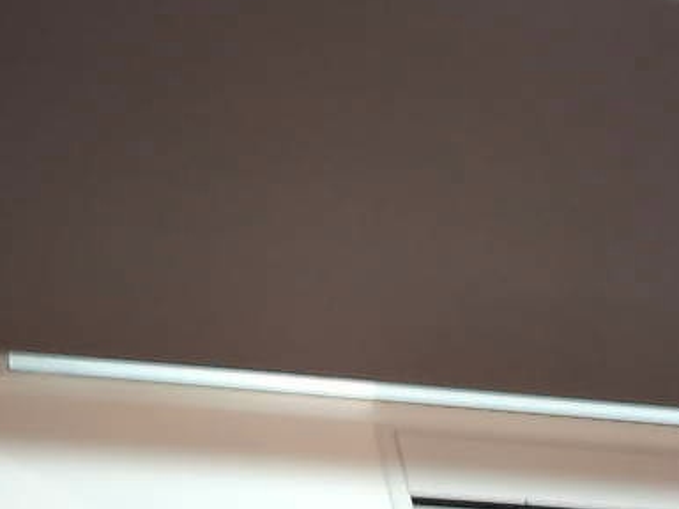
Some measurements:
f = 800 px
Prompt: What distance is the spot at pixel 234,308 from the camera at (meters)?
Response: Looks like 0.612 m.

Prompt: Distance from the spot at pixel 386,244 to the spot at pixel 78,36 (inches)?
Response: I get 9.9 in.

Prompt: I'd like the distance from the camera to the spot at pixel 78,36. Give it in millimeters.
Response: About 522 mm from the camera.

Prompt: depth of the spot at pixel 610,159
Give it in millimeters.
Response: 579 mm, roughly.

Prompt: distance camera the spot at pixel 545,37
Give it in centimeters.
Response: Roughly 54.0 cm from the viewpoint.

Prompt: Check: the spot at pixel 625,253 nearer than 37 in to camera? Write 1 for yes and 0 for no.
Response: 1

